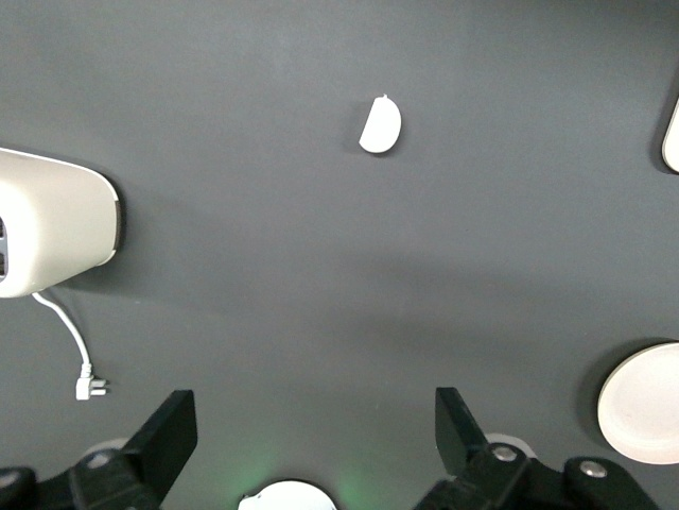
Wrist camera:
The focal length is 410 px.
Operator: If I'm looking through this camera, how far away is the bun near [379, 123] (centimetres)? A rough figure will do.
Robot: 49 cm
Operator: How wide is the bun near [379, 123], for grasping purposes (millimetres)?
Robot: 42 mm
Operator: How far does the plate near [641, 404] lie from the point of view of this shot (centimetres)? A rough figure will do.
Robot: 59 cm
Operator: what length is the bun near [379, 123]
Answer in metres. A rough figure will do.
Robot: 0.07 m
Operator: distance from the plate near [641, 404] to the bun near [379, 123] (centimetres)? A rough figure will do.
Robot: 55 cm
